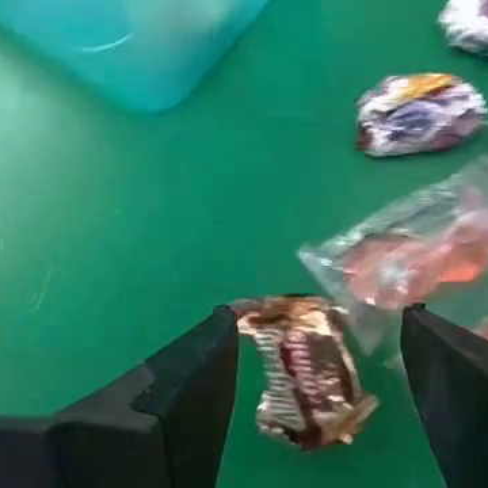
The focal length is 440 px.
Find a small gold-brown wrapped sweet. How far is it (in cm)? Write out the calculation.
Location: (302, 369)
Opposite edges: (294, 296), (324, 446)
Span in pixels = sqrt((324 - 294)^2 + (446 - 296)^2) = 153 px
Physical span ≈ 4.1 cm
Depth = focal length * physical span / span in pixels = 440 * 4.1 / 153 = 11.8 cm
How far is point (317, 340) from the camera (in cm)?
11.9
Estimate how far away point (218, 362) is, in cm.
8.4
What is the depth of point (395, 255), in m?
0.140
